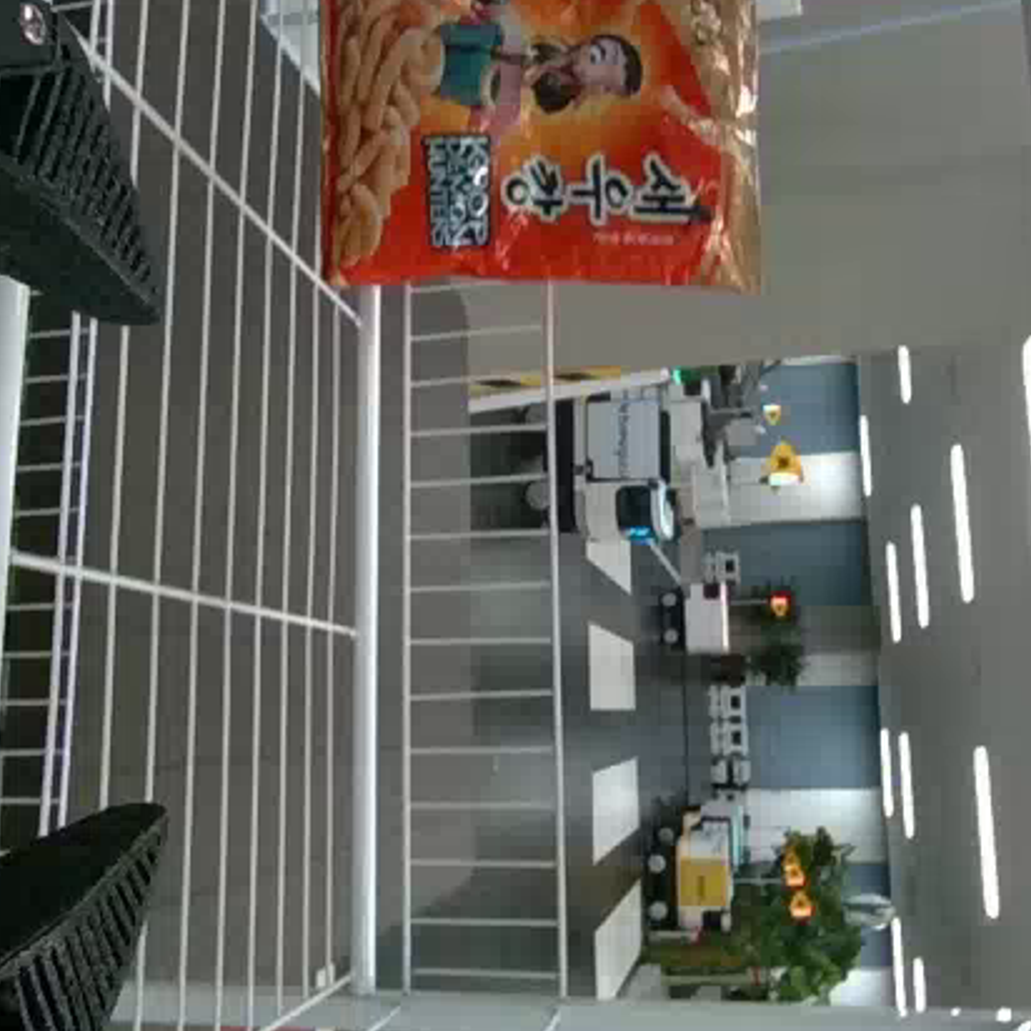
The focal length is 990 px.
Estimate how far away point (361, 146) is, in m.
0.462
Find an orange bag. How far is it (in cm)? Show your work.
Location: (541, 128)
Edges: (324, 128), (754, 128)
Size in the image = 754 - 324 = 430 px
Actual size: about 20.5 cm
Depth = focal length * actual size / size in the image = 990 * 20.5 / 430 = 47.2 cm
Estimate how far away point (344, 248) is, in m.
0.472
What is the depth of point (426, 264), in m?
0.471
